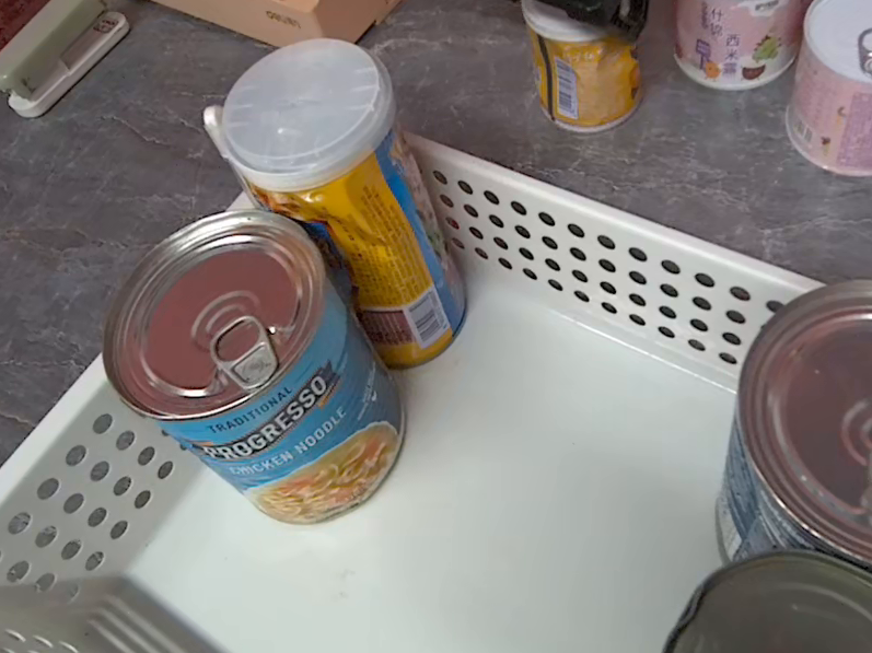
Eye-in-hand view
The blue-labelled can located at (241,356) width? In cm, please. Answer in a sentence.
The real width of the blue-labelled can located at (241,356) is roughly 7.5 centimeters.
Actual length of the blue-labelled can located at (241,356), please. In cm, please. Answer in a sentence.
The actual length of the blue-labelled can located at (241,356) is close to 13.2 centimeters.
